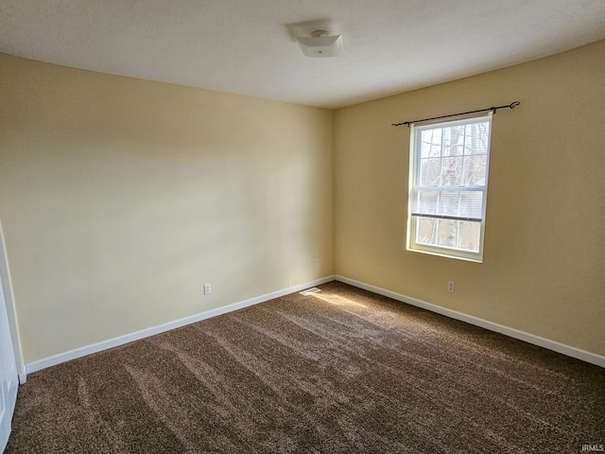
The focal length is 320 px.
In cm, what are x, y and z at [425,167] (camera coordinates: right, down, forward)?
(138, -66, 356)

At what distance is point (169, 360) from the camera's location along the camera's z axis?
2.67m

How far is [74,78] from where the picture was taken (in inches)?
101

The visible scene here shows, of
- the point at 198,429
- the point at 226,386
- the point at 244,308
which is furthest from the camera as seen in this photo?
the point at 244,308

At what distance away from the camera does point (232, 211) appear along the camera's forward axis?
11.8ft

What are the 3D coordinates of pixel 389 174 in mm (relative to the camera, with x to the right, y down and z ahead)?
(1060, -636, 3854)

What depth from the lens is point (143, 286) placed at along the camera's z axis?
10.0 feet

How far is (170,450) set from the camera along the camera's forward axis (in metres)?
1.77

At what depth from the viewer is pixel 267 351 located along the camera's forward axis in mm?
2793

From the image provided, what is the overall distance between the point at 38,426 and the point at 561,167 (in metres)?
4.13

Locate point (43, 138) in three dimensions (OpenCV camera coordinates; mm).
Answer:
(-2014, -686, 2467)

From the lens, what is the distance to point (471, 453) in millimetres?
1713

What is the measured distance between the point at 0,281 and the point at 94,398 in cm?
102

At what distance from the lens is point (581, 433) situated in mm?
1822

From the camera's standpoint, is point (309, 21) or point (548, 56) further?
point (548, 56)

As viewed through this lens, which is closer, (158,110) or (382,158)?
(158,110)

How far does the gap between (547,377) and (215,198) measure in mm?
3294

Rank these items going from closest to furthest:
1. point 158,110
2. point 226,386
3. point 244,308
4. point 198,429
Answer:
point 198,429 < point 226,386 < point 158,110 < point 244,308

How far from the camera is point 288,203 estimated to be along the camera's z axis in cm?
411

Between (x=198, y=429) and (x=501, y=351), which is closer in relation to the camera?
(x=198, y=429)

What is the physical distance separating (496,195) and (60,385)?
392 cm

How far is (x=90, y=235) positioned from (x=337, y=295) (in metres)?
2.81

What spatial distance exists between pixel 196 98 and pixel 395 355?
3.06m
